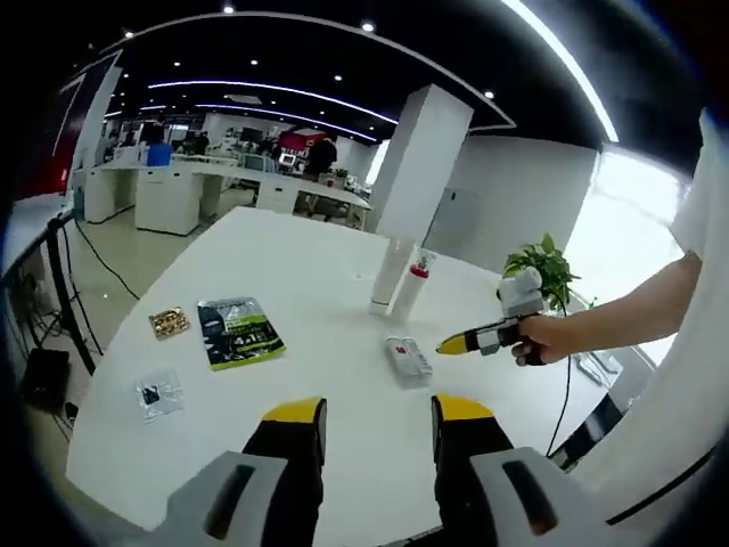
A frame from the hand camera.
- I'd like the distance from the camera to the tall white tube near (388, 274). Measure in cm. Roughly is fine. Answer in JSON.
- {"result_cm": 48}
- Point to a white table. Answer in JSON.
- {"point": [308, 274]}
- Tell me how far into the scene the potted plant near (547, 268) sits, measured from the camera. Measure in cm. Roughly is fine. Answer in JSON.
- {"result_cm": 86}
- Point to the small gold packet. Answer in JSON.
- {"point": [169, 321]}
